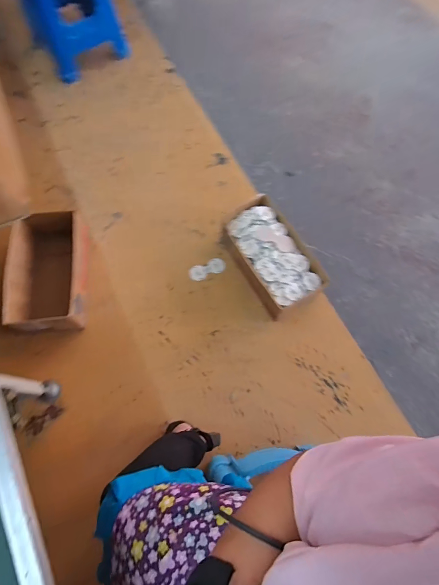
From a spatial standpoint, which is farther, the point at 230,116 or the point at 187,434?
the point at 230,116

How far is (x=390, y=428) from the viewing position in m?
1.073

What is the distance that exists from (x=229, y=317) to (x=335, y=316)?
1.267ft

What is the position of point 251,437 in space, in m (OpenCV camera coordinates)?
(0.107, 0.484, 1.076)

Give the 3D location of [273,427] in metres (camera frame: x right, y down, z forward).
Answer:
(0.184, 0.455, 1.093)

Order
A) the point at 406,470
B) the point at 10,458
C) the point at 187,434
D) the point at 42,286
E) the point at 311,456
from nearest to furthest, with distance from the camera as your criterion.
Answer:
1. the point at 406,470
2. the point at 311,456
3. the point at 10,458
4. the point at 187,434
5. the point at 42,286

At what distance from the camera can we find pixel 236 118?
186.2 centimetres

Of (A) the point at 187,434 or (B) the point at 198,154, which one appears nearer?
(A) the point at 187,434

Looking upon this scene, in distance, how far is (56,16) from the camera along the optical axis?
1.435 m

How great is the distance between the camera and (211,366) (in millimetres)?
1154

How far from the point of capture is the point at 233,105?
6.126 ft

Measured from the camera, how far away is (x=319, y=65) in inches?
65.30

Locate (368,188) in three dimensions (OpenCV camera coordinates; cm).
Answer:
(66.8, -46.7, 144.7)

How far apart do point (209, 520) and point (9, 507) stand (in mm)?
246

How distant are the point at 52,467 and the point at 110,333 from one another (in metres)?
0.447

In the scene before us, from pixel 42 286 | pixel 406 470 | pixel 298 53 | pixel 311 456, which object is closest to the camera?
pixel 406 470

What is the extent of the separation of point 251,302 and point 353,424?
54.3 cm

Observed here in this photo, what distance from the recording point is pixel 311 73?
1.676 m

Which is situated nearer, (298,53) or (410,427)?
(410,427)

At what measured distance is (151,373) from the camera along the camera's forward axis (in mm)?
1141

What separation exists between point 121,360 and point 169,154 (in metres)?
0.930

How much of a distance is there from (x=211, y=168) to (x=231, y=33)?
0.928m

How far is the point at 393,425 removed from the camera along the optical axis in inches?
42.47
